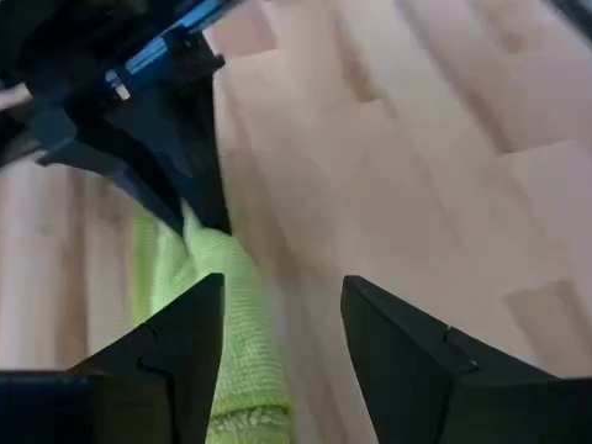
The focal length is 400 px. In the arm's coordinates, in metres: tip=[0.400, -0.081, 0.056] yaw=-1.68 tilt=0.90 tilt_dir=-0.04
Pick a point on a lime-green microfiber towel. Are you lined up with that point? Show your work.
Lime-green microfiber towel: pixel (175, 259)
Going straight down, the gripper lands at: (293, 350)
Error right in the image ≈ -0.052 m
Error up in the image ≈ 0.041 m
Image right, in the arm's axes = (cos(yaw), sin(yaw)) = (cos(-1.68), sin(-1.68)) = (-0.109, -0.994)
Image up, in the arm's axes = (-sin(yaw), cos(yaw)) = (0.994, -0.109)
Move = error right × image right + error up × image up = -0.052 × (-0.109, -0.994) + 0.041 × (0.994, -0.109) = (0.046, 0.047) m
Goal = tip + move = (0.400, -0.081) + (0.046, 0.047) = (0.446, -0.034) m
Distance to move = √(0.046² + 0.047²) = 0.066 m
Lined up (within 0.02 m)? 0.066 ≥ 0.02, so no
